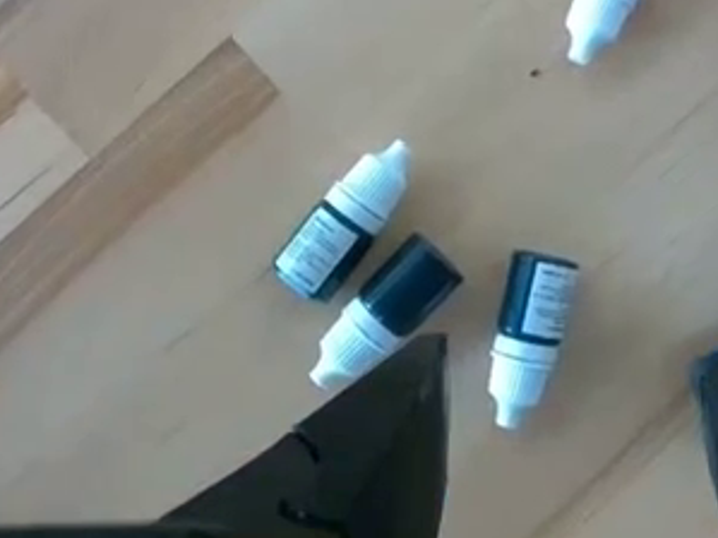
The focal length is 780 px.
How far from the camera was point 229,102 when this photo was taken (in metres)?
0.229

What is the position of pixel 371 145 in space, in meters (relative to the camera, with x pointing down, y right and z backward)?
(-0.035, 0.004, -0.224)

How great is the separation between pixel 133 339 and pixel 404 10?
120 mm

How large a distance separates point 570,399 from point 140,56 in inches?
6.13

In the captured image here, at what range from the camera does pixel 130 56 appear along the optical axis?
0.232 metres

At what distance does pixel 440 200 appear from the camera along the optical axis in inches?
8.74

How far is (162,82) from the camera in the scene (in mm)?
231

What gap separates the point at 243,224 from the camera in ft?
0.749

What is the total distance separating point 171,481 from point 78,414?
0.104 ft

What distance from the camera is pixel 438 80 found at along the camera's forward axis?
0.728 ft

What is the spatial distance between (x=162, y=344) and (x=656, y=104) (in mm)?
157

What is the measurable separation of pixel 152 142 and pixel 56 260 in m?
0.042

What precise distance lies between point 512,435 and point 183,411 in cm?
9.2

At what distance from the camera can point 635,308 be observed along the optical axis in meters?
0.216

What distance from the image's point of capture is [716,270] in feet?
0.699

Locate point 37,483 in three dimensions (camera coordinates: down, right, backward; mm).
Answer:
(59, -86, -235)

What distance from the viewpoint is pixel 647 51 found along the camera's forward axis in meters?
0.215

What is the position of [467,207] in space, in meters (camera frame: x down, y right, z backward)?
(-0.017, 0.031, -0.221)
